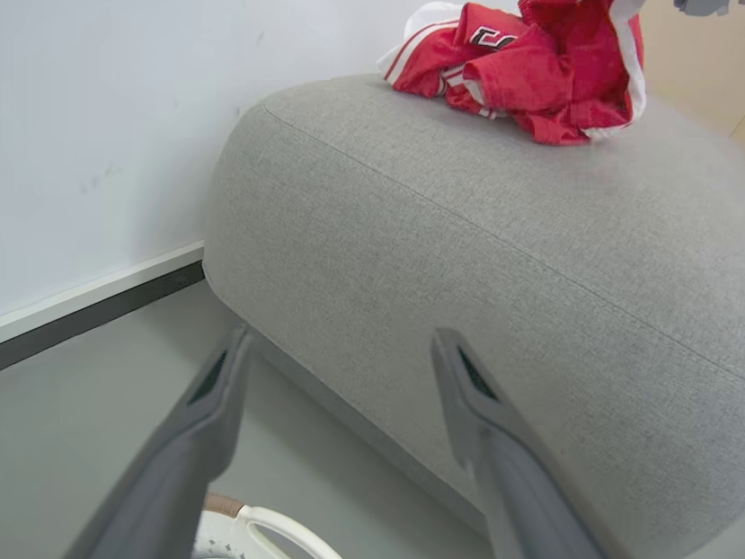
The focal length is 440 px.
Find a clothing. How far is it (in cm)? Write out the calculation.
Pixel: (540, 66)
Edges: (385, 54), (642, 54)
Size in pixels = 642 - 385 = 257 px
Physical size ≈ 22.6 cm
Distance from the camera = focal length × physical size / size in pixels = 440 × 22.6 / 257 = 38.7 cm
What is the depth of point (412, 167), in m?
0.363
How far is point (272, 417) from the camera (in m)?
0.547
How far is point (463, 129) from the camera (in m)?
0.400
